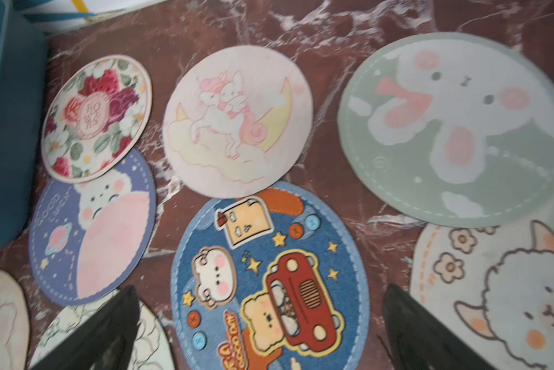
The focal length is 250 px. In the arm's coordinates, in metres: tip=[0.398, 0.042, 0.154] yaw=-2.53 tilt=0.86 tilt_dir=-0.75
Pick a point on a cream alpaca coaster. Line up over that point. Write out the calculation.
Cream alpaca coaster: at (520, 282)
Going straight down, the gripper lands at: (295, 276)
Gap right in the image ≈ 0.165 m
Gap up in the image ≈ 0.000 m
Image right, in the arm's axes = (cos(yaw), sin(yaw)) = (cos(-2.53), sin(-2.53)) = (-0.819, -0.574)
Image up, in the arm's axes = (-sin(yaw), cos(yaw)) = (0.574, -0.819)
Move = gap right * image right + gap up * image up = 0.165 * (-0.819, -0.574) + 0.000 * (0.574, -0.819) = (-0.135, -0.095) m
Target = tip + move = (0.398, 0.042) + (-0.135, -0.095) = (0.263, -0.053) m
Distance to move = sqrt((-0.135)^2 + (-0.095)^2) = 0.165 m
Lined up already (within 0.02 m)? 0.165 >= 0.02, so no
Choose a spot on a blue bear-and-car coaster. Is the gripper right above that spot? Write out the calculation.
Blue bear-and-car coaster: at (271, 282)
Going straight down, the gripper lands at: (295, 276)
Gap right in the image ≈ -0.023 m
Gap up in the image ≈ -0.006 m
Image right, in the arm's axes = (cos(yaw), sin(yaw)) = (cos(-2.53), sin(-2.53)) = (-0.819, -0.574)
Image up, in the arm's axes = (-sin(yaw), cos(yaw)) = (0.574, -0.819)
Move = gap right * image right + gap up * image up = -0.023 * (-0.819, -0.574) + (-0.006) * (0.574, -0.819) = (0.015, 0.018) m
Target = tip + move = (0.398, 0.042) + (0.015, 0.018) = (0.413, 0.060) m
Distance to move = sqrt(0.015^2 + 0.018^2) = 0.023 m
Lined up (within 0.02 m)? 0.023 >= 0.02, so no
